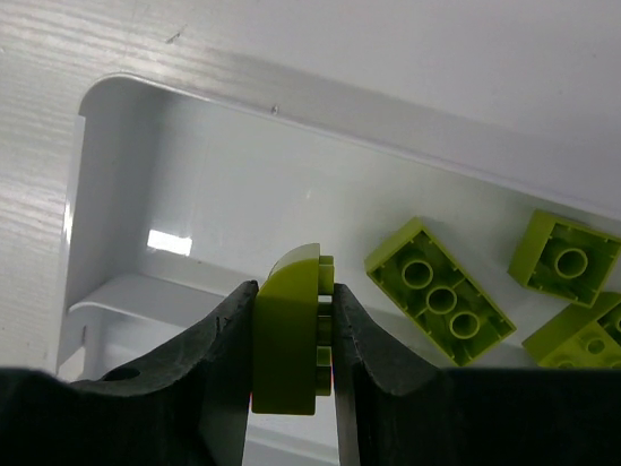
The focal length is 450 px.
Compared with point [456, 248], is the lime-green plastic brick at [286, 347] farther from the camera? No.
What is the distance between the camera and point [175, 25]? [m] 0.192
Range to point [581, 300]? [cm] 18.6
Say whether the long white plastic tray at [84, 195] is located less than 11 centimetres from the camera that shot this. No.
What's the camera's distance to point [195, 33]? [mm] 192
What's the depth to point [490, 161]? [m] 0.198
